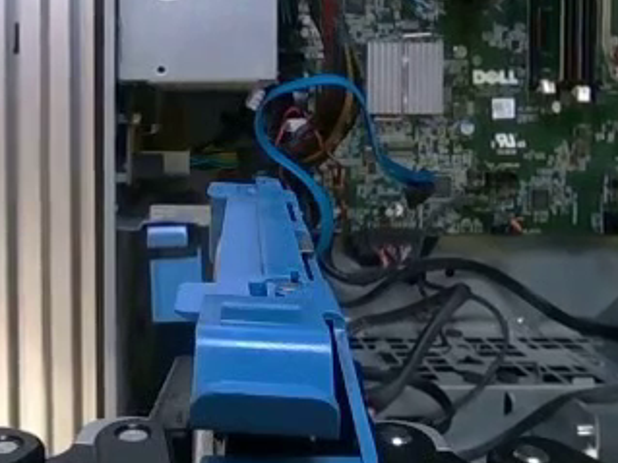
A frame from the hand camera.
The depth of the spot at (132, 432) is 11.6 centimetres.
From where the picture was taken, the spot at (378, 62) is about 44.6 centimetres away.
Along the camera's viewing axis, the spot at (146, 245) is 31.4 centimetres out.
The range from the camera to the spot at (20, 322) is 45.4 centimetres.
